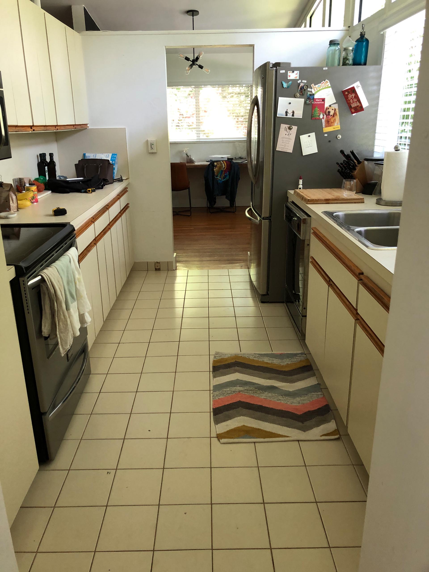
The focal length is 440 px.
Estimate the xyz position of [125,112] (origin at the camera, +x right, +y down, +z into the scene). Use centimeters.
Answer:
(-80, -155, 393)

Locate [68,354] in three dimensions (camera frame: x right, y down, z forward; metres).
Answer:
(-0.68, 0.32, 2.05)

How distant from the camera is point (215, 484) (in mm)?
1732

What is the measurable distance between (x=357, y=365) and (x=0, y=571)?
134cm

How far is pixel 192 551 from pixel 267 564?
25 centimetres

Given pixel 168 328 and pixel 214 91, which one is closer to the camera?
pixel 168 328

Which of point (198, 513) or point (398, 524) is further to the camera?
point (198, 513)

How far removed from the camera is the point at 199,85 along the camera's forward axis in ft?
23.8

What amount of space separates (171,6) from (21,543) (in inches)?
206

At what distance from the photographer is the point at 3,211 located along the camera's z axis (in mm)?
2451

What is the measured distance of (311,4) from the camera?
491cm

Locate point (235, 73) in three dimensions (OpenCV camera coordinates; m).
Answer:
(0.34, -3.49, 7.20)

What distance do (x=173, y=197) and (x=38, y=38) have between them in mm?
4771

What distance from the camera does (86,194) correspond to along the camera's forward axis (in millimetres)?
3166

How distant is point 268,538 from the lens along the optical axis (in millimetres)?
1496

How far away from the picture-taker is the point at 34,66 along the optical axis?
2.72 metres

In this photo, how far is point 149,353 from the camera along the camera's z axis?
2.75m

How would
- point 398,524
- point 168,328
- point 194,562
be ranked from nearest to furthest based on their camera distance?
point 398,524, point 194,562, point 168,328

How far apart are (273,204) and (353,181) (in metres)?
0.61

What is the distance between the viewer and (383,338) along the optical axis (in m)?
1.48

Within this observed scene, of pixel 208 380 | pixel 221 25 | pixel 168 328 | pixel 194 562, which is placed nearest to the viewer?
pixel 194 562

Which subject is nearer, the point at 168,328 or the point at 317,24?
the point at 168,328

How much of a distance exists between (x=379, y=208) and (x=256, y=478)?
153cm
